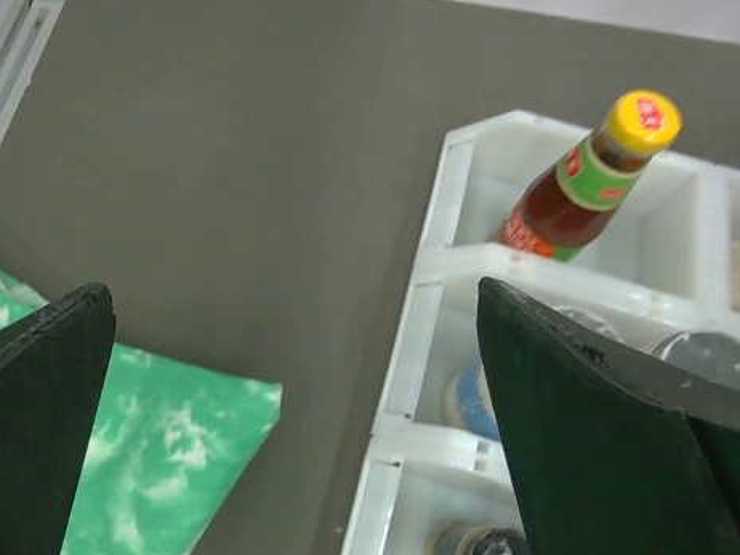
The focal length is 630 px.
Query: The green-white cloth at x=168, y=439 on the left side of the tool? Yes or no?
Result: yes
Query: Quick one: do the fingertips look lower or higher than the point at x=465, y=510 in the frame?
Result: higher
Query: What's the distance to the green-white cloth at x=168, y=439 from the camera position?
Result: 375 mm
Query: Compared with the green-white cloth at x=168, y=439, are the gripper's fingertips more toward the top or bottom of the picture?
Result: top
